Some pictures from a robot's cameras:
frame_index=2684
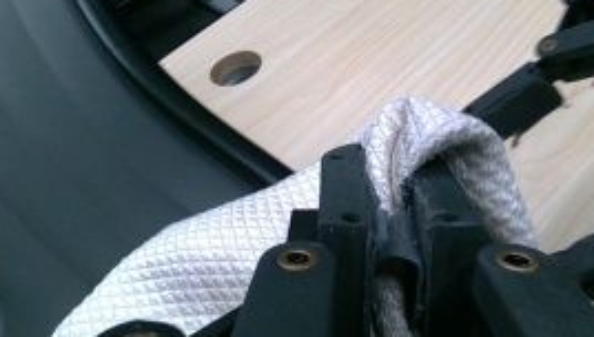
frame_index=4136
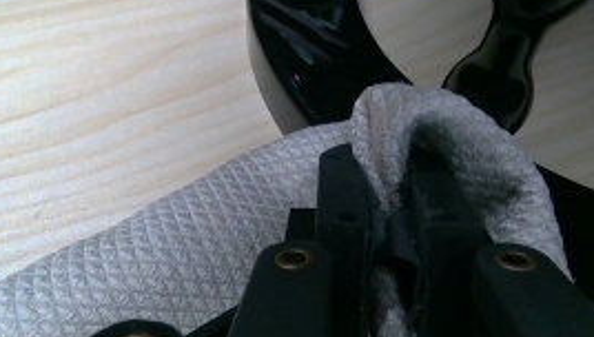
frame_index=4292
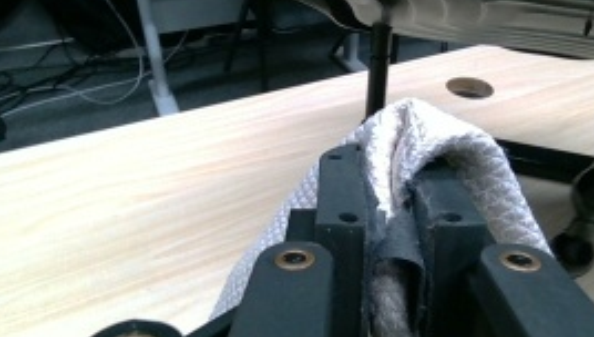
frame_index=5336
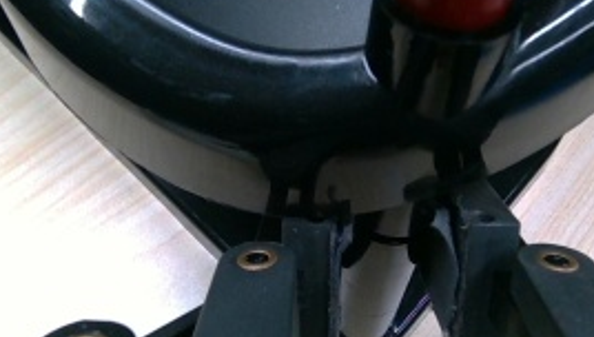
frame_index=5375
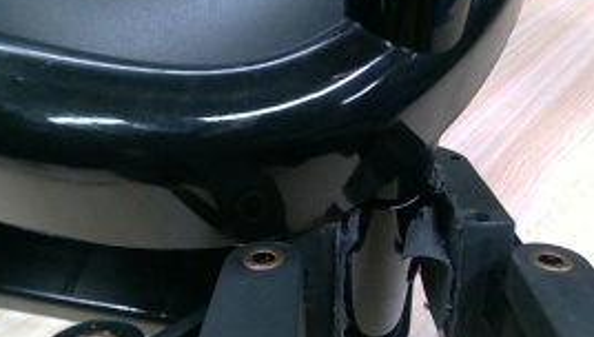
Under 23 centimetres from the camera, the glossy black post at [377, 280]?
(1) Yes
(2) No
1
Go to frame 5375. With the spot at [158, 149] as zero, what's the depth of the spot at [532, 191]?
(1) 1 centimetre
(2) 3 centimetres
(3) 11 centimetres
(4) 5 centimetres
3
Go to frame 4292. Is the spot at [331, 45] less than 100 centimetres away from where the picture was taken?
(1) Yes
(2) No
2
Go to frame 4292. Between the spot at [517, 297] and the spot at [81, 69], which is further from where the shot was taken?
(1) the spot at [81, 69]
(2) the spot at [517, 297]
1
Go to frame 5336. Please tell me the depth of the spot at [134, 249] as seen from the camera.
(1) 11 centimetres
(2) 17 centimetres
2
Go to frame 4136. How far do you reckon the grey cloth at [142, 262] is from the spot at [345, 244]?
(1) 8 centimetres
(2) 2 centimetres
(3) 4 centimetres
3
